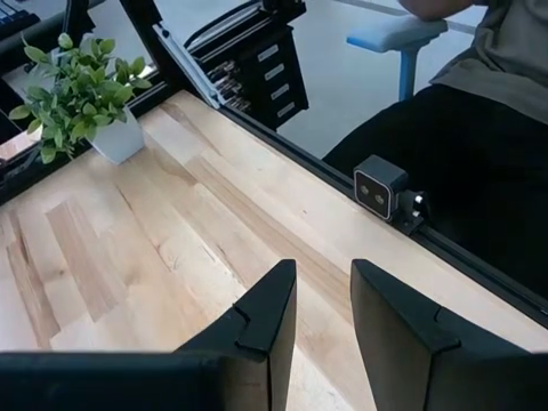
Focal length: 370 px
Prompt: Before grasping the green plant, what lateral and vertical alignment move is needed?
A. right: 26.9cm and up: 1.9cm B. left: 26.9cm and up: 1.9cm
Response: B

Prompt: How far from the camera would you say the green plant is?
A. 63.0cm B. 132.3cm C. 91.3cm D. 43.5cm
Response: D

